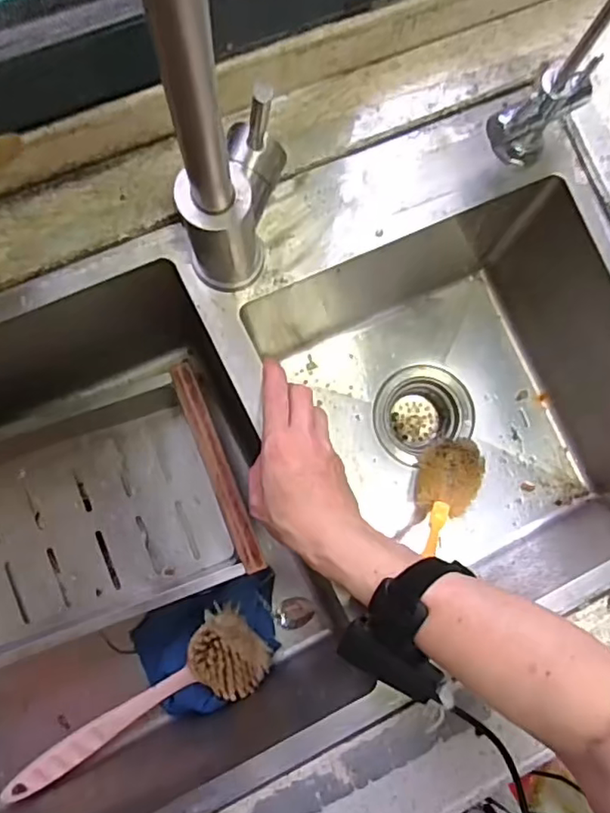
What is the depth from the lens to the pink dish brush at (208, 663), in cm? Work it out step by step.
Edges: (6, 806), (238, 610)
Physical size parallel to the image plane ~ 28.9 cm
Apparent size = sqrt((238 - 6)**2 + (806 - 610)**2) = 304 px
Focal length ~ 600 px
Depth = focal length * physical size / apparent size = 600 * 28.9 / 304 = 57.0 cm
